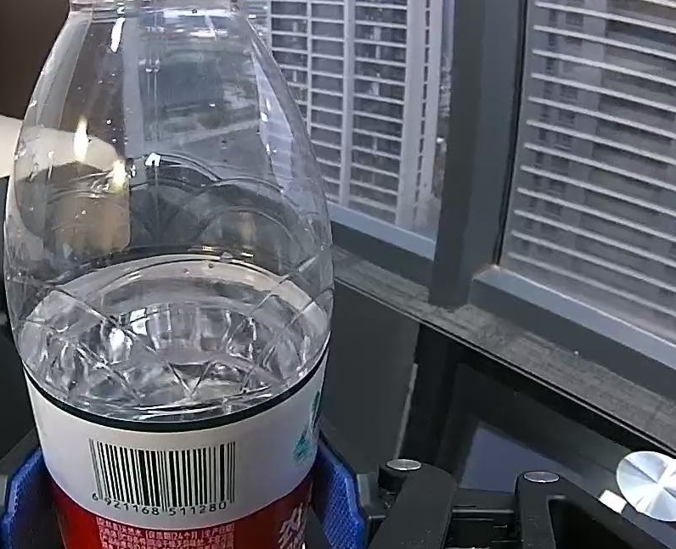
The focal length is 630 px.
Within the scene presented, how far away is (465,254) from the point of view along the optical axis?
1.251m

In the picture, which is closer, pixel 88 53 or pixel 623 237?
pixel 88 53

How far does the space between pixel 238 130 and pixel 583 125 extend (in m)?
1.115

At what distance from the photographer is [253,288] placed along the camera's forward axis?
0.331ft

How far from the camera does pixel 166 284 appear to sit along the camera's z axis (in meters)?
0.095

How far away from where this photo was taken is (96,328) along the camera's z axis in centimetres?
9.5

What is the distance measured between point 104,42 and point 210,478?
0.073 metres

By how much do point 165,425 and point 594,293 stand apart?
1168mm

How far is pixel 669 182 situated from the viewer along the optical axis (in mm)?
979

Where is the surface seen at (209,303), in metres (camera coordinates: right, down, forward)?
(-0.020, 0.004, 0.097)

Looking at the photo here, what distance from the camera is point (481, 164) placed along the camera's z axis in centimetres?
119.6

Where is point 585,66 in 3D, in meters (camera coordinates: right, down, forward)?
(0.460, -0.361, 1.040)

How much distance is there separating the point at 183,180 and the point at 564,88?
113.3 centimetres

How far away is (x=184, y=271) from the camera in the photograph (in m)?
0.095

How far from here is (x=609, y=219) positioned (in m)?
1.086

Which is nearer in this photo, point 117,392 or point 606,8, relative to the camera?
point 117,392

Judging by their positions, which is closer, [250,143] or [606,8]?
[250,143]
